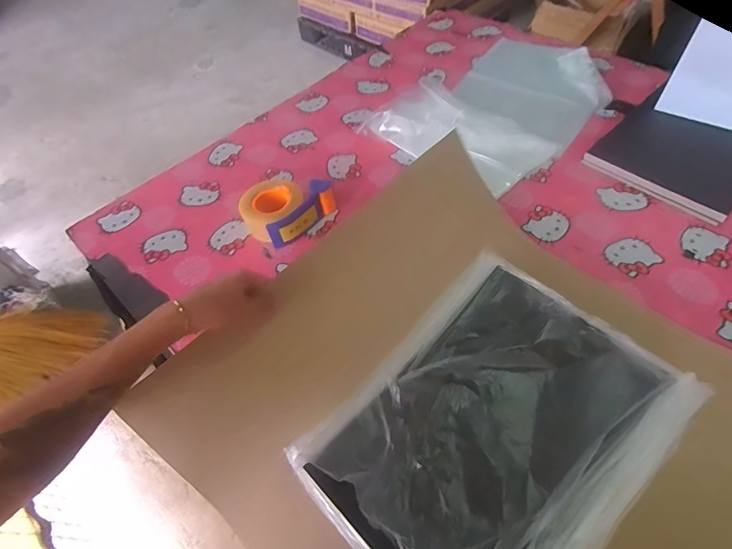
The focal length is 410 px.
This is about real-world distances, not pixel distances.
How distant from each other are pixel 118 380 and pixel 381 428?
27.9cm

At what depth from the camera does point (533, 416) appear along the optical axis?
1.587ft

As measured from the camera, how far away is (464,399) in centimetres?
50.7

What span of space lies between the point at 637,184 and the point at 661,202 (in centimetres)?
5.7

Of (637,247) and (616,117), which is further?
(616,117)

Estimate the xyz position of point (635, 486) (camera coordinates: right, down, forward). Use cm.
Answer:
(28.1, 22.1, 43.1)

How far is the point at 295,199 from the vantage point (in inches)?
29.72

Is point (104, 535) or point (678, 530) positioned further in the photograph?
point (104, 535)

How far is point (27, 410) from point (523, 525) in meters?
0.478

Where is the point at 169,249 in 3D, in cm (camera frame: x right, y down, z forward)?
(-37.5, -4.8, 78.6)

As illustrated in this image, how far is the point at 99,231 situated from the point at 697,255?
110.8 cm

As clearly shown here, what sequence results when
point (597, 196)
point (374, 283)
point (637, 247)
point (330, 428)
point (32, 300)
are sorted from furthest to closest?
point (32, 300)
point (597, 196)
point (637, 247)
point (374, 283)
point (330, 428)

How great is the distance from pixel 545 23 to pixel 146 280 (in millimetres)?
2407

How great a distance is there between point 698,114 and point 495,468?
2.832 feet

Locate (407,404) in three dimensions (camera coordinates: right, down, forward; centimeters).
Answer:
(5.0, 15.5, 49.1)

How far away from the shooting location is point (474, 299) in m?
0.582

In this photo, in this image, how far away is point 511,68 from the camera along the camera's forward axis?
3.511ft

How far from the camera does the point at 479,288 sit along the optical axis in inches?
23.26

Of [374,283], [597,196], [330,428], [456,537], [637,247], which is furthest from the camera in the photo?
[597,196]

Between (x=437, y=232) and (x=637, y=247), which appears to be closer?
(x=437, y=232)

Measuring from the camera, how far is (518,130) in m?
0.909

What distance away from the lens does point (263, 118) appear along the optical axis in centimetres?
104.0

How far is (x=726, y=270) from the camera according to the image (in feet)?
2.203
